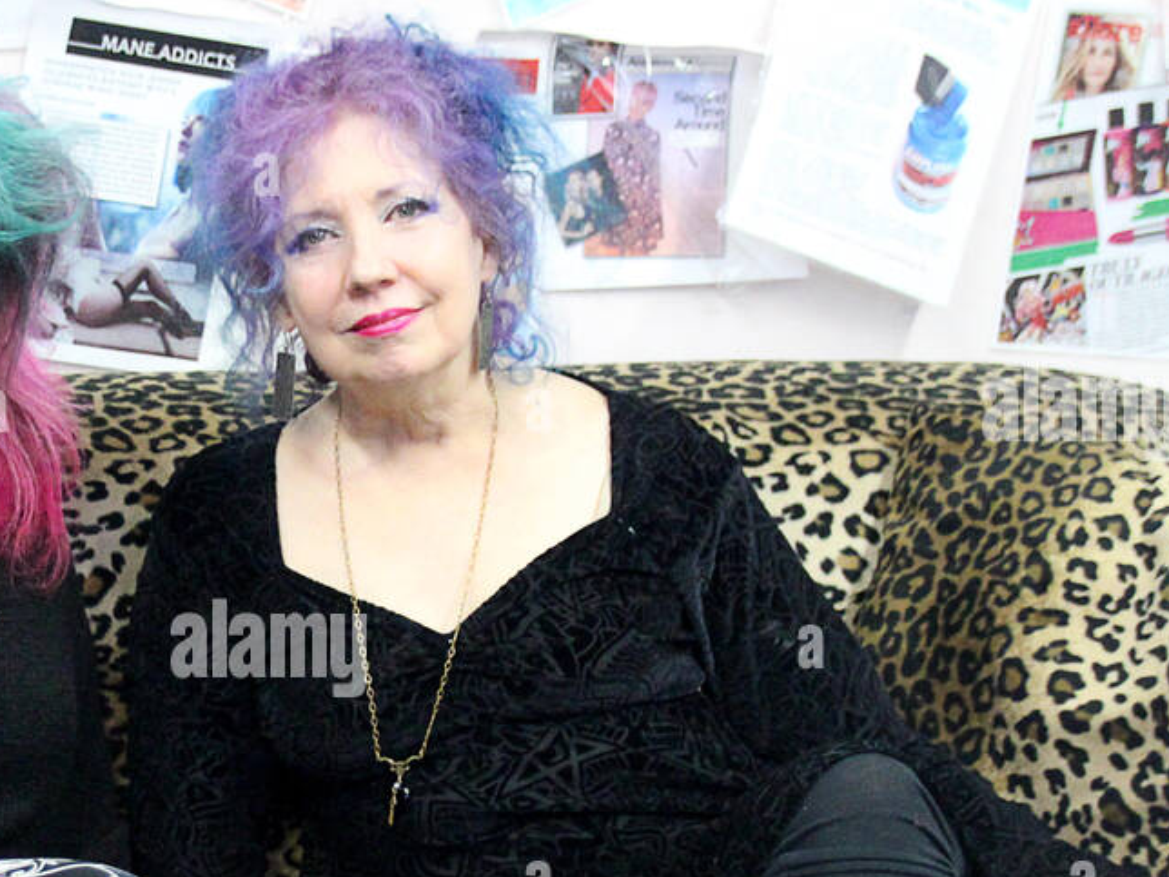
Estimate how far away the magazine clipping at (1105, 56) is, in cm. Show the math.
Edge pixels: (1052, 79), (1150, 78)
Physical size ~ 10.2 cm
Apparent size = sqrt((1150 - 1052)**2 + (79 - 78)**2) = 98 px
Focal length ~ 2120 px
Depth = focal length * physical size / apparent size = 2120 * 10.2 / 98 = 220.7 cm
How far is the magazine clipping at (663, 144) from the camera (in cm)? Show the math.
Edge pixels: (480, 37), (805, 274)
Physical size ~ 41.7 cm
Apparent size = sqrt((805 - 480)**2 + (274 - 37)**2) = 402 px
Depth = focal length * physical size / apparent size = 2120 * 41.7 / 402 = 219.9 cm
